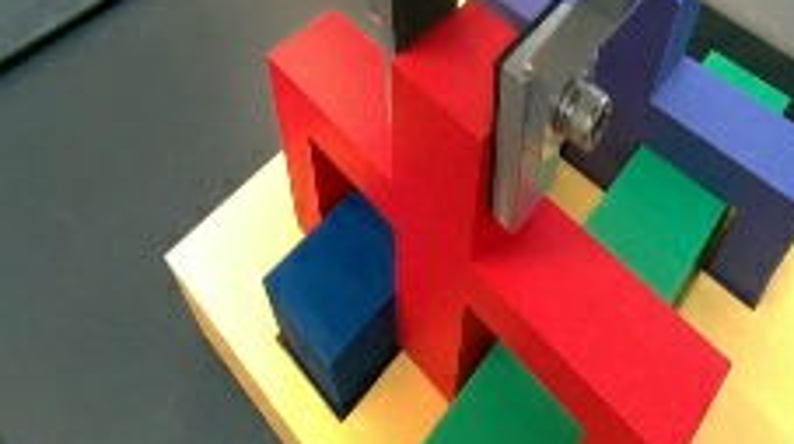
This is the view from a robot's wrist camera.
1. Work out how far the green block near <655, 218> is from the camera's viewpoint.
~20.4 centimetres
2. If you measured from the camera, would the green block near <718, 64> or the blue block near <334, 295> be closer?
the blue block
